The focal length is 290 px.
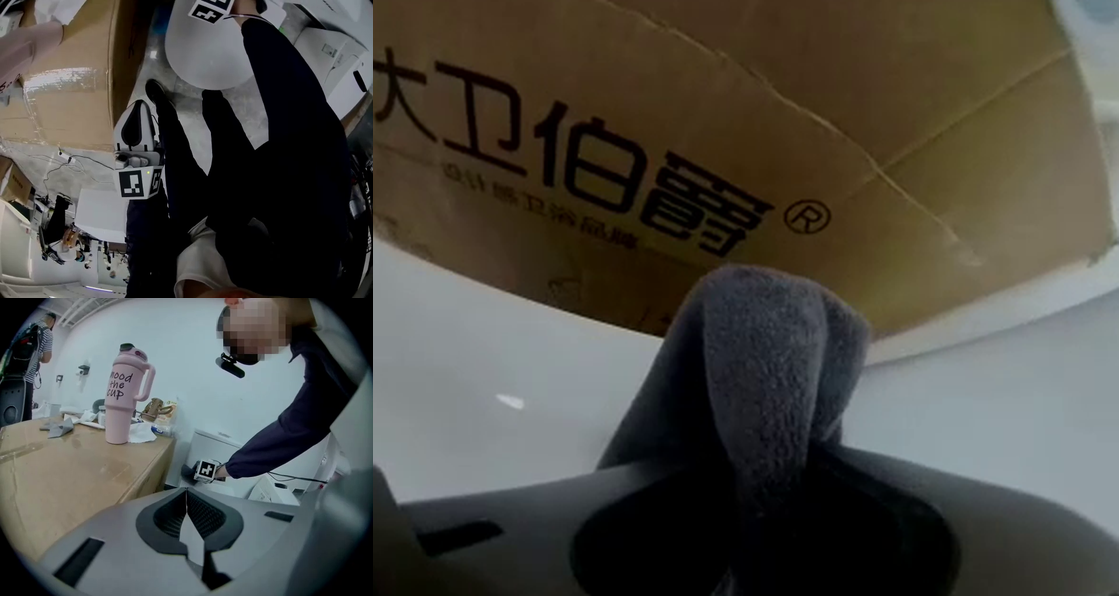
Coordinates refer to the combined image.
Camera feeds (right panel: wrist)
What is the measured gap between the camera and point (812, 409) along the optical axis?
0.09 metres

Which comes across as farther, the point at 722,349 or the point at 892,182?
the point at 892,182

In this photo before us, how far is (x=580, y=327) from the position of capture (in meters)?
0.13

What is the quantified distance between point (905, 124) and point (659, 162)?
143 mm

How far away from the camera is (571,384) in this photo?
0.12 metres

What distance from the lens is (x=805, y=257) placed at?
23.2 cm

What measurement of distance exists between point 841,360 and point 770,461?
0.05 meters

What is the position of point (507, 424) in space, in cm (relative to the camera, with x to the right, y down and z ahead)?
(-10.5, 5.4, 9.9)

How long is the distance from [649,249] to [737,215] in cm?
9.3

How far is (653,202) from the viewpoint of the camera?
197 mm

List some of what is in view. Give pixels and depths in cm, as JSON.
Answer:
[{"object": "grey cloth", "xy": [757, 360], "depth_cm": 9.2}]

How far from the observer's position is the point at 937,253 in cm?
20.2

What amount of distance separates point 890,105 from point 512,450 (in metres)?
0.23

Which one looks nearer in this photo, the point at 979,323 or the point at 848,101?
the point at 848,101

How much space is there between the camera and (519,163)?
0.556 ft

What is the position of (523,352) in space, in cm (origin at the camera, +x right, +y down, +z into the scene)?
(-10.2, 2.4, 11.4)

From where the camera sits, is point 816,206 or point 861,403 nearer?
point 861,403

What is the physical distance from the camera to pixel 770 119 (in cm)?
13.5
